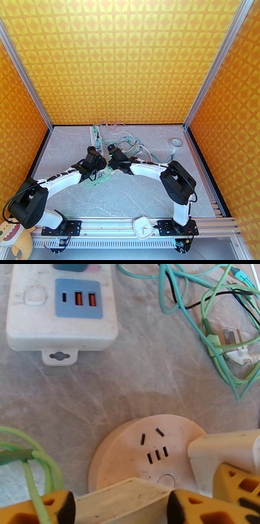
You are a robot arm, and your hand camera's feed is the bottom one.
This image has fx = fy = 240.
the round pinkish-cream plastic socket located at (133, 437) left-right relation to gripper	right
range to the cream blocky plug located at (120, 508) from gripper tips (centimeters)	1.3
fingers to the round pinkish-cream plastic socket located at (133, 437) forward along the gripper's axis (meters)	0.054
